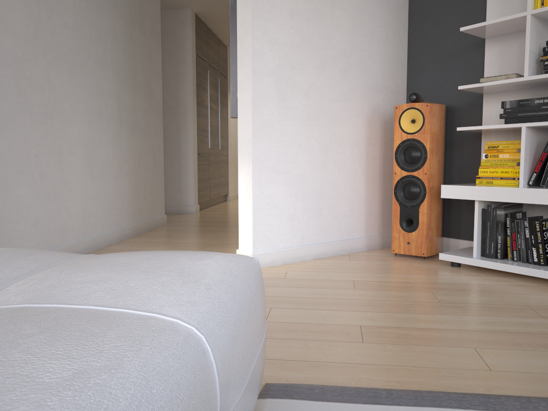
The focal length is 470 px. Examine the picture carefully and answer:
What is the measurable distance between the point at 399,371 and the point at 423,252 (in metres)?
1.75

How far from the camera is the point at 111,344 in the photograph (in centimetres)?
55

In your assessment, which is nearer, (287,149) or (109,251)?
(287,149)

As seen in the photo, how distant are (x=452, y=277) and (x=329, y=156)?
109 cm

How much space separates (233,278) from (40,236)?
90.7 inches

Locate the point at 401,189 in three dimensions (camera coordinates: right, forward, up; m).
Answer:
(0.85, 3.16, 0.11)

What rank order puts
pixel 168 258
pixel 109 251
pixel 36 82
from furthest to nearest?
pixel 109 251 > pixel 36 82 > pixel 168 258

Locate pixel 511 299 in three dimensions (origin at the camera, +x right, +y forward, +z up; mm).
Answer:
(1100, 2195, -437)

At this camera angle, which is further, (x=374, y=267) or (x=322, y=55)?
(x=322, y=55)

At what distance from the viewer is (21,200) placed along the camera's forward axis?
2663mm

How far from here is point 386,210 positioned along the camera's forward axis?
3.56m

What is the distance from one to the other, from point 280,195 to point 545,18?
5.86 ft

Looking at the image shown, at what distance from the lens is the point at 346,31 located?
318cm

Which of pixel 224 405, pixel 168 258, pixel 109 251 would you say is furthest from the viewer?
pixel 109 251

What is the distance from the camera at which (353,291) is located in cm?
234

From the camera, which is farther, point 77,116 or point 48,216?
point 77,116

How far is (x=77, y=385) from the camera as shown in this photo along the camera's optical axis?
455 millimetres

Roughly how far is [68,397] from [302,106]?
106 inches

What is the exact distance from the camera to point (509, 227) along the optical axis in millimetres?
2680

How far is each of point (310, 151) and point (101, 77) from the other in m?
1.72

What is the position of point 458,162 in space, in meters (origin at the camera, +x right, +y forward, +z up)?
(1.28, 3.30, 0.30)

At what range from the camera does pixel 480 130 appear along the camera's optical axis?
296 cm

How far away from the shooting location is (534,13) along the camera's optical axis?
2.55m
